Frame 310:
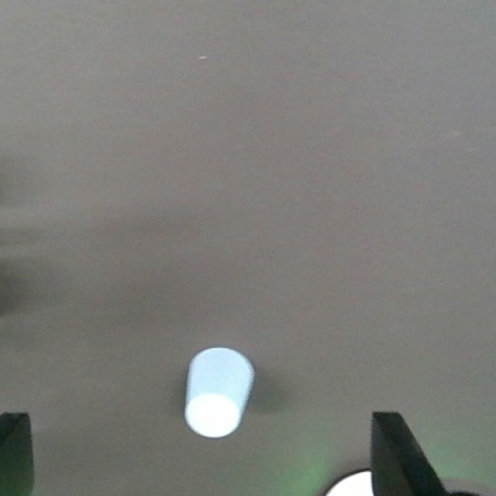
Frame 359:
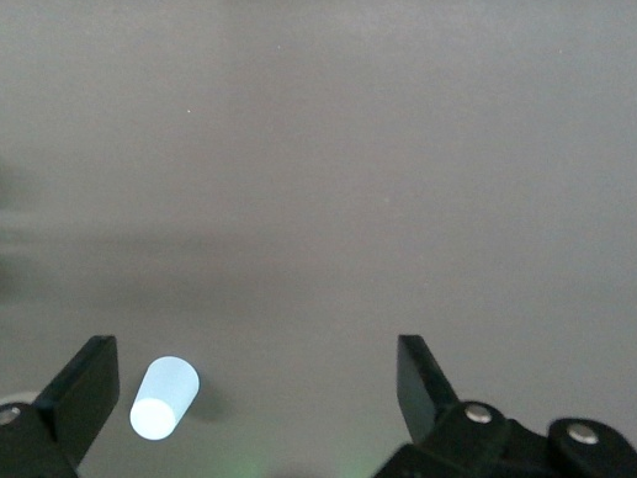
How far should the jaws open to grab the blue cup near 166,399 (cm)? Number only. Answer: 6.5
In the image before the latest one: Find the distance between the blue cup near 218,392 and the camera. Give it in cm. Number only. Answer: 62.4
